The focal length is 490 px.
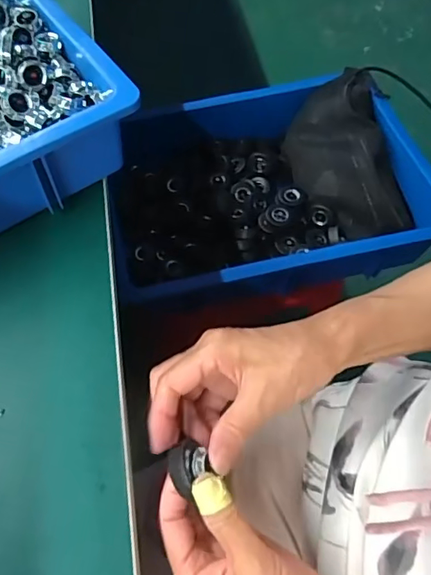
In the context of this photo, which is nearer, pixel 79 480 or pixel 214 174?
pixel 79 480

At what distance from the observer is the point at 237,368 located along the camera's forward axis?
36.8cm

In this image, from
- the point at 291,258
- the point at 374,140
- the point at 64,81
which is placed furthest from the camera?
the point at 374,140

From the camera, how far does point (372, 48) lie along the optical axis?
156.2 cm

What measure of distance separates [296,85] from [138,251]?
0.348 metres

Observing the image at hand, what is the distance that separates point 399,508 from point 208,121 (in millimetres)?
588

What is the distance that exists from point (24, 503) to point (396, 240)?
0.510 metres

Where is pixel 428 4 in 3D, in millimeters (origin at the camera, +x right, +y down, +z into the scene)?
(721, -972, 1722)

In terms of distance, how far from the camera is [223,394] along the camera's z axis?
1.371ft

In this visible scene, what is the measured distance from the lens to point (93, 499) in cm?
32.7

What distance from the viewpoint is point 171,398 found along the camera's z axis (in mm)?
366

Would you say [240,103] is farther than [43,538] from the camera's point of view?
Yes

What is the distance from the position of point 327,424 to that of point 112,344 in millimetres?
204

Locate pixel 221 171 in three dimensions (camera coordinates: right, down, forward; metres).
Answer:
(0.007, -0.181, 0.758)

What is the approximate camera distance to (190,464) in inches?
13.91

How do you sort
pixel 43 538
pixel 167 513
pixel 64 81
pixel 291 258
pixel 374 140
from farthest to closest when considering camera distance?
1. pixel 374 140
2. pixel 291 258
3. pixel 64 81
4. pixel 167 513
5. pixel 43 538

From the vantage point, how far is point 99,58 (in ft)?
1.269

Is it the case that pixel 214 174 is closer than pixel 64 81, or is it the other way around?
pixel 64 81

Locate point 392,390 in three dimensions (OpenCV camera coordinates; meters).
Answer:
(0.143, 0.083, 0.451)

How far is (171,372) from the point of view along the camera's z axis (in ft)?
1.211

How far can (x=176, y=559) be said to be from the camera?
33.6 cm

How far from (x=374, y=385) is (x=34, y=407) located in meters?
0.289

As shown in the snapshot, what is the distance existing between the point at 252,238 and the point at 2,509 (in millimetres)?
477
